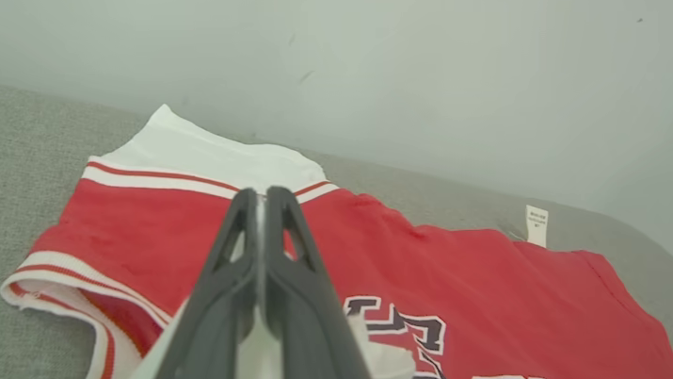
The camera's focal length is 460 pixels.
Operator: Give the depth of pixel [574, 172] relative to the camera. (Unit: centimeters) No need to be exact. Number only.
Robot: 75
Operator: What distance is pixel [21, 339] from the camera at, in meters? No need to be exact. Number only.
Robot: 0.15
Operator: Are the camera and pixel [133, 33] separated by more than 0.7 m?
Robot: nope
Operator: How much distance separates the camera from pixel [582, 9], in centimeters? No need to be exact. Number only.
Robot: 57
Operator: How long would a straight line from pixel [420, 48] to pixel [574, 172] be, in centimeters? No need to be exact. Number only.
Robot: 37
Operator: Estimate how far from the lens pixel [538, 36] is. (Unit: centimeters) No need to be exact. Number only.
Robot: 58
